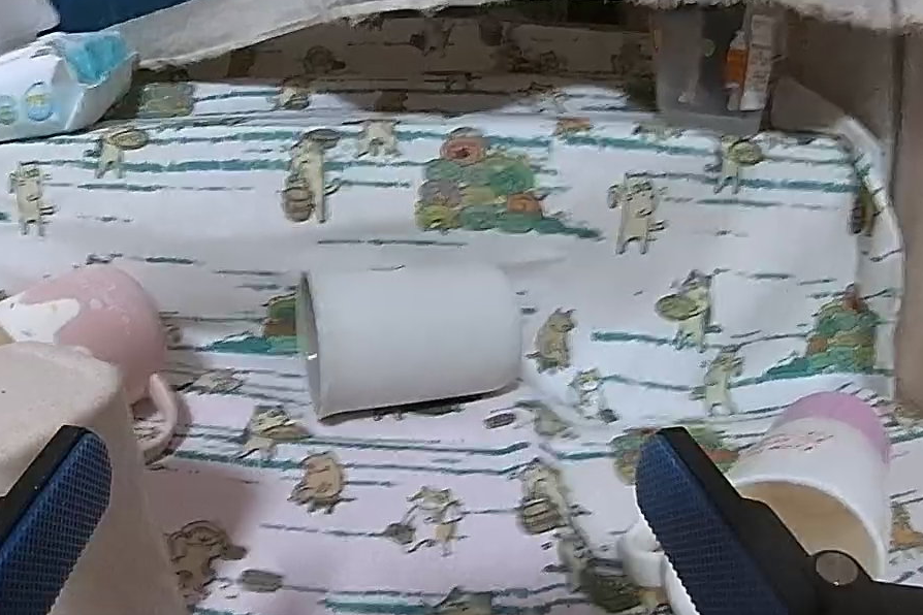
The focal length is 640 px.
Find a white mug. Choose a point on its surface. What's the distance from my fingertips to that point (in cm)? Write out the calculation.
Where the fingertips would meet: pixel (380, 422), depth ≈ 12.9 cm
White mug: pixel (411, 341), depth ≈ 31.9 cm
Forward = object depth − fingertip depth = 31.9 − 12.9 = 19.0 cm
Right of the fingertips ≈ 1.7 cm
Down from the fingertips ≈ 1.1 cm
Distance = √(forward² + right² + down²) = √(19.0² + 1.7² + 1.1²) = 19.1 cm
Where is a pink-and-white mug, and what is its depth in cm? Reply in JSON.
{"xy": [824, 475], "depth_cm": 15.3}
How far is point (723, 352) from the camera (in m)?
0.377
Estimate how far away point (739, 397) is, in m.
0.377
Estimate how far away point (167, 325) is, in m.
0.420
